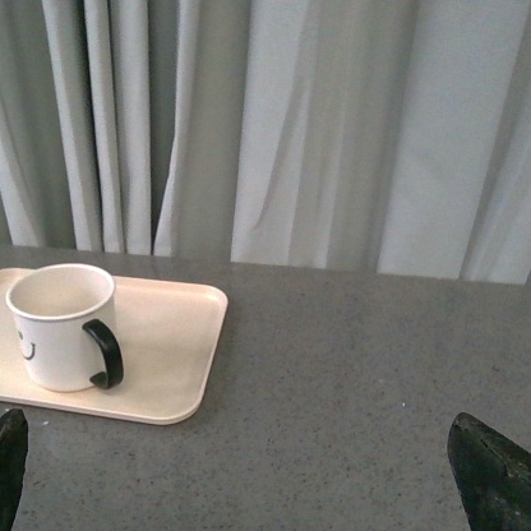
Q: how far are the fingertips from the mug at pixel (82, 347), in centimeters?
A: Around 35.5cm, I'd say.
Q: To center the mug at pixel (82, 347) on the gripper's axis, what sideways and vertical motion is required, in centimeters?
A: You'd move 10.8cm to the left and 17.6cm down.
